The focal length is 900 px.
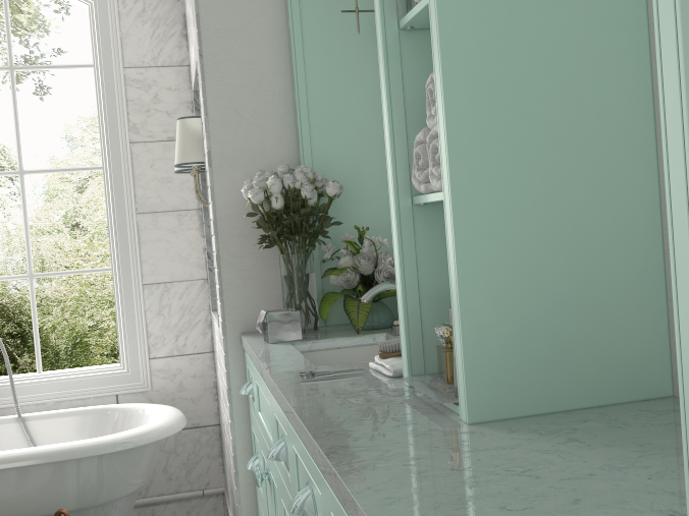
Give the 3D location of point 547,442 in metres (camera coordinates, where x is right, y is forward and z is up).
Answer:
(0.35, 1.53, -0.32)

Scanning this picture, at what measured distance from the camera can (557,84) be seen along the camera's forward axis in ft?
5.67

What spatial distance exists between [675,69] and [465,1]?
33.4 inches

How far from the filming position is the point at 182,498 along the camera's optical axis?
4.78 metres

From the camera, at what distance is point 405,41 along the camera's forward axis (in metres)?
2.13

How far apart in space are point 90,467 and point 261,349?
1.11 metres

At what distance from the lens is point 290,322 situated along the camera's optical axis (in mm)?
3233

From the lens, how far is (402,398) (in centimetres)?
202

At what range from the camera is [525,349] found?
1728mm

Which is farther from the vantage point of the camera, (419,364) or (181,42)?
(181,42)

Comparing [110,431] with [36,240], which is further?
[36,240]

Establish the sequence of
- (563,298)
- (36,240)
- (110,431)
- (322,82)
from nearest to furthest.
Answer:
(563,298), (322,82), (110,431), (36,240)

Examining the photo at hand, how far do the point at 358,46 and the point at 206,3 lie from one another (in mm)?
613

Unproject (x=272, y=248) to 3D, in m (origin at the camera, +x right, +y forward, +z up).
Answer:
(-0.28, 3.64, 0.04)

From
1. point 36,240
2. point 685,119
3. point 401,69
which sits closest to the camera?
point 685,119

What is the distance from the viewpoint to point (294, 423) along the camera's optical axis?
2.01 metres

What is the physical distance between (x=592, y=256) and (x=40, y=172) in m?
3.56

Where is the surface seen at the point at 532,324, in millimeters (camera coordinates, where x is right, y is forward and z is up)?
(364, 1729, -128)

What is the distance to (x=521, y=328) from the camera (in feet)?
5.66

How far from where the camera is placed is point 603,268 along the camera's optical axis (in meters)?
1.75

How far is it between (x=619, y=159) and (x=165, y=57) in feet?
11.2

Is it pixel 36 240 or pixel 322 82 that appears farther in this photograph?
pixel 36 240

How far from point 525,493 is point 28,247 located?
3.88m
